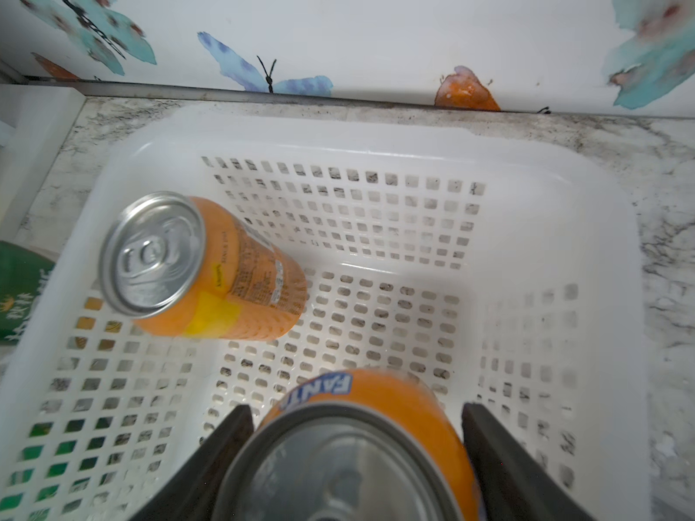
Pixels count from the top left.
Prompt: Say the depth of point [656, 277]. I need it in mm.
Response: 187 mm

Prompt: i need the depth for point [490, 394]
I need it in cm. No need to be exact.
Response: 17 cm

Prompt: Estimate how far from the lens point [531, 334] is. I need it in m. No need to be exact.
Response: 0.14 m

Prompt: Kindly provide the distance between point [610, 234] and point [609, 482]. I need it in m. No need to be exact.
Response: 0.08 m

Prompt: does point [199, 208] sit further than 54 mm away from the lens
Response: yes

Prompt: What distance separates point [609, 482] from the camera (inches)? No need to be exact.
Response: 3 in

